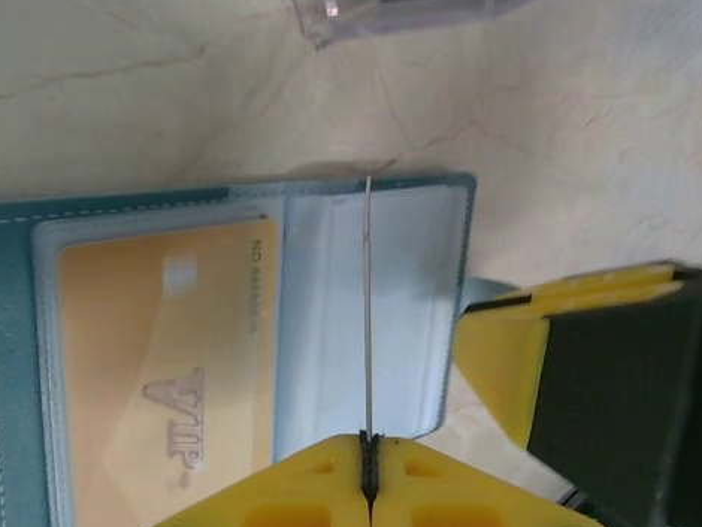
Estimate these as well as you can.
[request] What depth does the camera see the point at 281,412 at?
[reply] 171 mm
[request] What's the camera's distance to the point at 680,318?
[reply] 128 mm
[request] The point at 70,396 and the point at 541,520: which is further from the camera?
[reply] the point at 70,396
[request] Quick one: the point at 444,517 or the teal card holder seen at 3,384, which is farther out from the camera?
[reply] the teal card holder seen at 3,384
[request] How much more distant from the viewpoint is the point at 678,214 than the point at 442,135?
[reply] 208 mm
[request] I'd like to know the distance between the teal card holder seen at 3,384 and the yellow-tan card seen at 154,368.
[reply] 30 mm
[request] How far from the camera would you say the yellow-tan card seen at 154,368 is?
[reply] 137 mm
